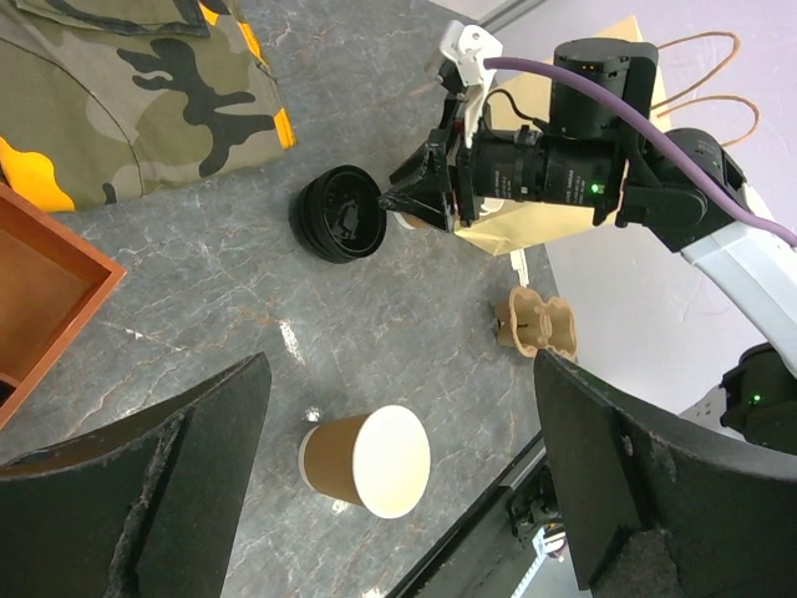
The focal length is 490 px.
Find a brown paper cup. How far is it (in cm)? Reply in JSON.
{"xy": [369, 460], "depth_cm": 37.9}
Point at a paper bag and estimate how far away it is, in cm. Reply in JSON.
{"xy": [518, 224], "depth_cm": 66.2}
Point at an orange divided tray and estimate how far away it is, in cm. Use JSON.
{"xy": [56, 279], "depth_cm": 32.3}
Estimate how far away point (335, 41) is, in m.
0.583
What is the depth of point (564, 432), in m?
0.119
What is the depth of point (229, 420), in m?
0.116
